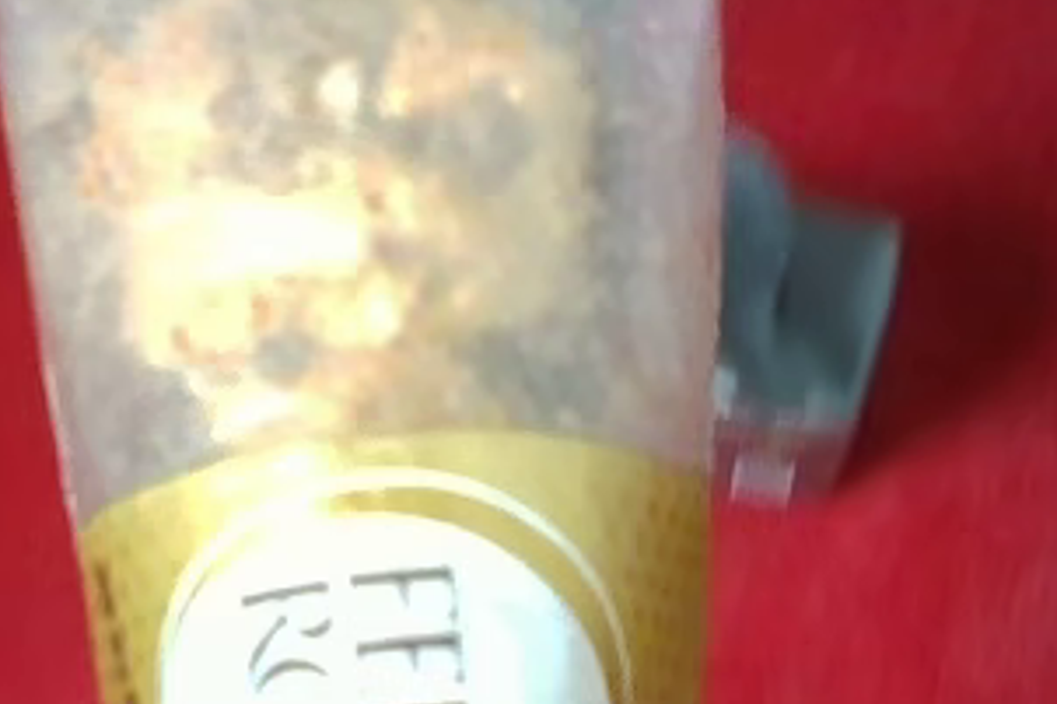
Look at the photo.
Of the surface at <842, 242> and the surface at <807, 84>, the surface at <842, 242> is higher.
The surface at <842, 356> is 10 centimetres above the tabletop.
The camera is 43 centimetres above the tabletop.
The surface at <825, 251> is 10 centimetres above the tabletop.
